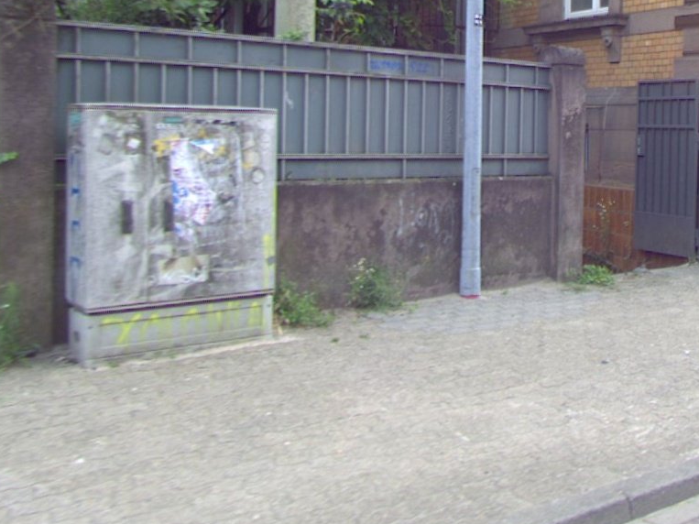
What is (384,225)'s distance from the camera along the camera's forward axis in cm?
668

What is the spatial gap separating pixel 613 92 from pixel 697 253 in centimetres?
241

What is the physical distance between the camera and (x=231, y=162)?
18.0ft

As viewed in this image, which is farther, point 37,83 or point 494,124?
point 494,124

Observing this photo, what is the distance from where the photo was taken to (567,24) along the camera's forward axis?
1091cm

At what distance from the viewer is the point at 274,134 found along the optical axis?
6213 mm

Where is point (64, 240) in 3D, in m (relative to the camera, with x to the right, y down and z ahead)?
(-1.61, -0.14, 5.54)

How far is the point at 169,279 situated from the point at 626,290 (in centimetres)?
379

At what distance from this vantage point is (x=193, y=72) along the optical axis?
589 cm

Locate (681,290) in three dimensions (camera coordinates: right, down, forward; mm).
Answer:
(2767, 249, 7376)

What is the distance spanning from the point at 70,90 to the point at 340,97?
1.83 m

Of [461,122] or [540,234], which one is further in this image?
[540,234]

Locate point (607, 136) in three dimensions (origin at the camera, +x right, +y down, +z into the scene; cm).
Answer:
(304, -139, 1035)

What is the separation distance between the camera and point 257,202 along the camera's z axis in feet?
18.5

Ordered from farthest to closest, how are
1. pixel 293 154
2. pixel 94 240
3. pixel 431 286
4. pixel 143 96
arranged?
pixel 431 286, pixel 293 154, pixel 143 96, pixel 94 240

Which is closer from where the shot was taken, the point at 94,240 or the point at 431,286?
the point at 94,240

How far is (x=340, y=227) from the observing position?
21.4ft

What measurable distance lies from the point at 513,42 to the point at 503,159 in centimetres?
548

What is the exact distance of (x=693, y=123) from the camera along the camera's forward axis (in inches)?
349

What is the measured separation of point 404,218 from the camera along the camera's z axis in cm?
678

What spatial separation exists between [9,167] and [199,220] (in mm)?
1038

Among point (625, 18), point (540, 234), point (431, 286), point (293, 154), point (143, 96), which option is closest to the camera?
point (143, 96)

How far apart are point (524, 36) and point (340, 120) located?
637 cm
